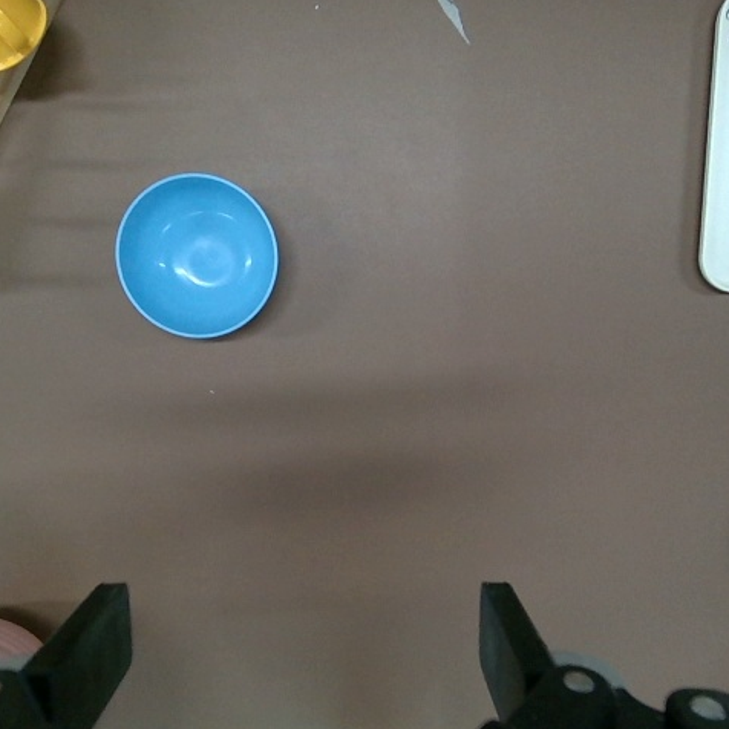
Input: How far are the fingers' ends from the blue bowl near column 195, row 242? Measure in cm. A rough figure will do. Tell me briefly.
Output: It's 43 centimeters.
